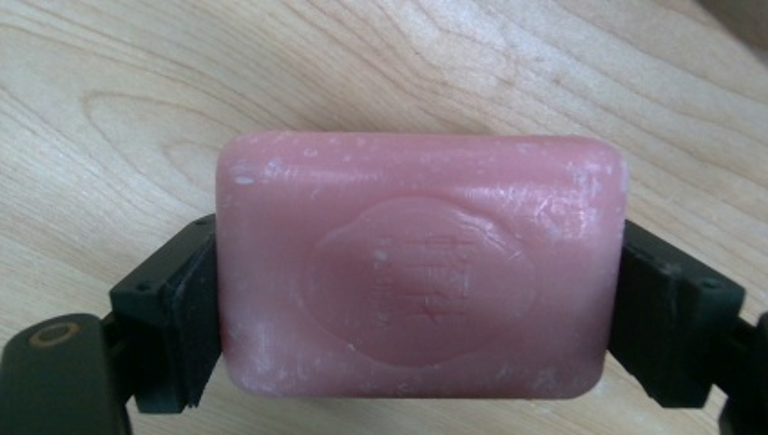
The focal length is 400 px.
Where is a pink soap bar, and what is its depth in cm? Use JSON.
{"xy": [419, 249], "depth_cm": 6.7}
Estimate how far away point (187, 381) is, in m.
0.064
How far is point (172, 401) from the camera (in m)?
0.063
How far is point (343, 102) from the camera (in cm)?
10.3
